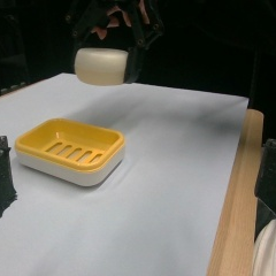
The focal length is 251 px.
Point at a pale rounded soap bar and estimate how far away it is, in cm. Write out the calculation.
Pixel: (101, 67)
Edges: (75, 63), (125, 69)
Apparent size = sqrt((125 - 75)**2 + (69 - 63)**2) = 50 px
Physical size ~ 5.8 cm
Distance = focal length * physical size / apparent size = 251 * 5.8 / 50 = 29.1 cm
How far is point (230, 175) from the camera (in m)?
0.31
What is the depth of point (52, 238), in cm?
23.4
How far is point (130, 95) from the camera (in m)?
0.58
